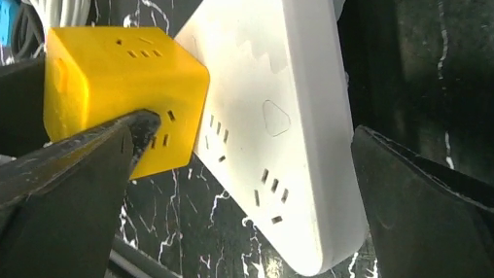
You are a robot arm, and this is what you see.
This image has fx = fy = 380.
Input: Would you agree or disagree with calling it a mistake to say the yellow plug is left of the gripper from the camera's view?
[1] disagree [2] agree
Output: 1
Input: Sweeping your eyes right to left across the picture, which one do you see second, the yellow plug or the white power strip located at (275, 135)?
[1] the white power strip [2] the yellow plug
Output: 2
